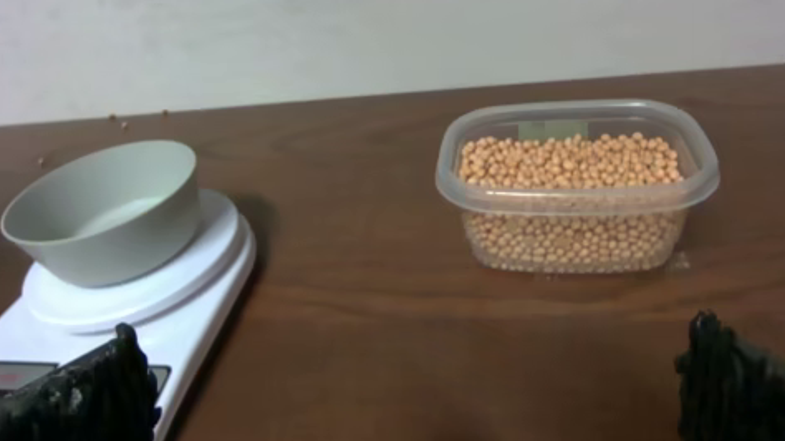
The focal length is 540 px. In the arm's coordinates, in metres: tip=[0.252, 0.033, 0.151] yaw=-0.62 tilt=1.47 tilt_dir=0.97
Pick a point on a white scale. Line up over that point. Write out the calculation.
White scale: pixel (174, 302)
Where the gripper would land: below the image
Error right in the image ≈ -0.162 m
Error up in the image ≈ 0.179 m
Image right, in the arm's axes = (cos(yaw), sin(yaw)) = (cos(-0.62), sin(-0.62)) = (0.814, -0.581)
Image up, in the arm's axes = (-sin(yaw), cos(yaw)) = (0.581, 0.814)
Move = error right × image right + error up × image up = -0.162 × (0.814, -0.581) + 0.179 × (0.581, 0.814) = (-0.028, 0.240) m
Goal = tip + move = (0.252, 0.033) + (-0.028, 0.240) = (0.224, 0.273) m
Distance to move = √((-0.028)² + 0.240²) = 0.242 m
Lined up before the move (within 0.02 m)? 0.242 ≥ 0.02, so no
